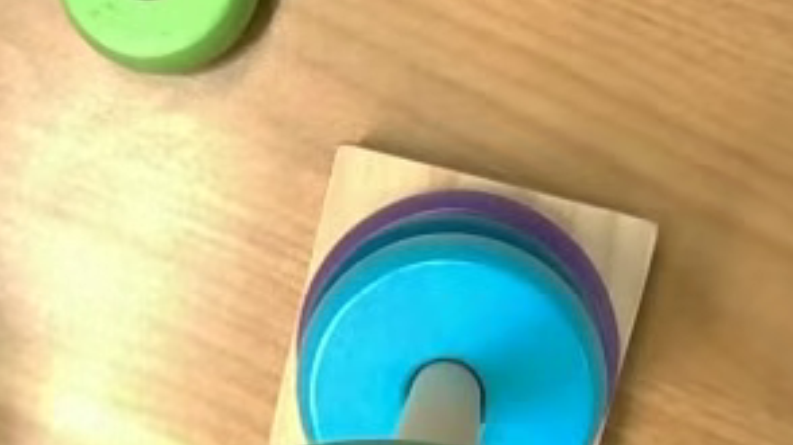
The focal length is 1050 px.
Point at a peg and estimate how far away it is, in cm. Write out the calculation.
Pixel: (443, 405)
Edge pixels: (406, 396), (480, 407)
Apparent span = √((480 − 406)² + (407 − 396)²) = 75 px
Physical span ≈ 1.4 cm
Depth = focal length × physical span / apparent span = 1050 × 1.4 / 75 = 19.6 cm
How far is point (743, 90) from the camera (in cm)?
27.2
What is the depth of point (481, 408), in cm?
21.0
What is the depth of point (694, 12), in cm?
27.0
